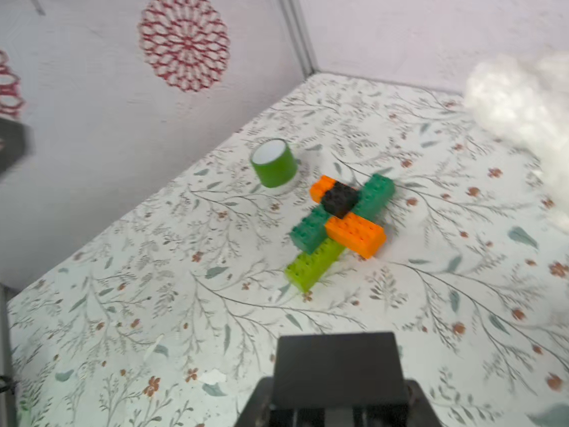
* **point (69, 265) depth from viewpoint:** 62.9 cm
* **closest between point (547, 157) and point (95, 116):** Point (547, 157)
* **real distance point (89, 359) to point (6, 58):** 43.2 cm
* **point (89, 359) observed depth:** 45.9 cm
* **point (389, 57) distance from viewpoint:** 64.1 cm
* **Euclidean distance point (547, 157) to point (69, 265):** 70.7 cm
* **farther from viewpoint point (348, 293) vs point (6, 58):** Point (6, 58)
